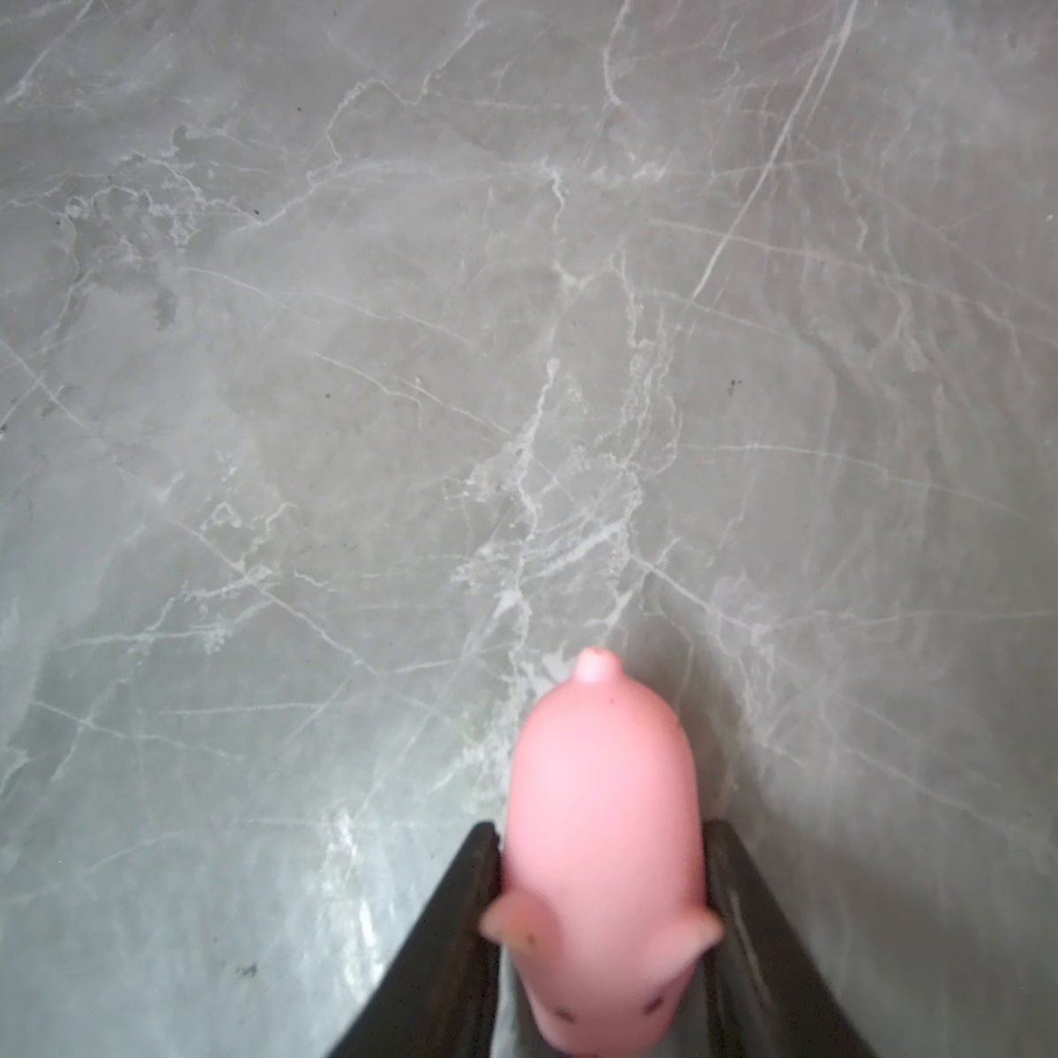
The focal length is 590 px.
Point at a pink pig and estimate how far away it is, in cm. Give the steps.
Position in the image: (600, 920)
Edge pixels: (505, 834), (703, 875)
Size in the image = √((703 - 505)² + (875 - 834)²) = 202 px
Actual size ≈ 2.8 cm
Distance = focal length × actual size / size in the image = 590 × 2.8 / 202 = 8.2 cm
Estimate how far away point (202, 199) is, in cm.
17.1
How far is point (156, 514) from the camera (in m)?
0.14
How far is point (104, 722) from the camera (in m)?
0.12
